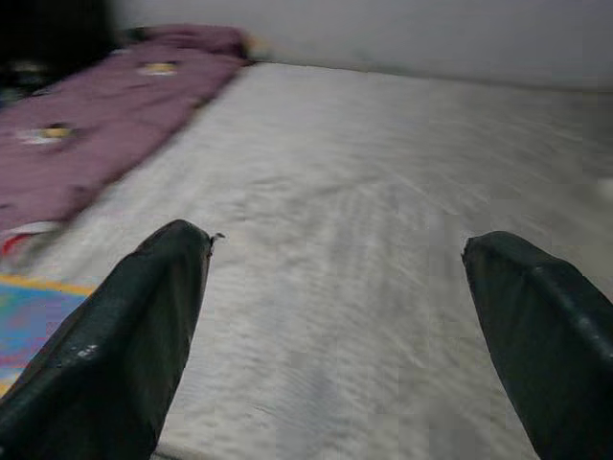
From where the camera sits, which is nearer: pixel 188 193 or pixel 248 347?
pixel 248 347

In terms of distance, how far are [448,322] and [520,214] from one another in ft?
1.093

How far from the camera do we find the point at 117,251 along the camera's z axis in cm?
61.5

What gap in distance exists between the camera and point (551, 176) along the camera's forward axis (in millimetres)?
847

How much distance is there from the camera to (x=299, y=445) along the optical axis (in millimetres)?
392

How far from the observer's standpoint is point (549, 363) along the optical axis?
7.0 centimetres

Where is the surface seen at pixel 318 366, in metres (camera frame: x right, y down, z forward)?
(0.013, 0.167, 0.462)

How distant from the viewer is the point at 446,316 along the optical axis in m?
0.528

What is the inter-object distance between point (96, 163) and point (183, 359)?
0.803 meters

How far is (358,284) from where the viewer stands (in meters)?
0.571

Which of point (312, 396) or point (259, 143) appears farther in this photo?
point (259, 143)

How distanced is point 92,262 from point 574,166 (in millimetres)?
997

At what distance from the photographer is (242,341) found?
48.8cm

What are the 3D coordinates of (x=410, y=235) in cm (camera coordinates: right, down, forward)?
(17.6, 1.6, 66.5)

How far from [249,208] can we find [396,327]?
13.46 inches

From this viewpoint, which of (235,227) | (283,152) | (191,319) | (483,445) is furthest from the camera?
(283,152)

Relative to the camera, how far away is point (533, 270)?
2.94 inches

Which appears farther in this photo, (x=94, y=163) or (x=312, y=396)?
(x=94, y=163)

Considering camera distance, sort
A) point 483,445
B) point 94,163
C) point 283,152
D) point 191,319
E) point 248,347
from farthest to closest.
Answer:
point 283,152 → point 94,163 → point 248,347 → point 483,445 → point 191,319

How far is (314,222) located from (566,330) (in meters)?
0.620

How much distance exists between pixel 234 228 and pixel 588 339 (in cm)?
62.8

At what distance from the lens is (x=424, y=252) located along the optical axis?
63.1 cm

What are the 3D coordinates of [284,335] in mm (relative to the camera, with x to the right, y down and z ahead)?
(-28, 140, 495)
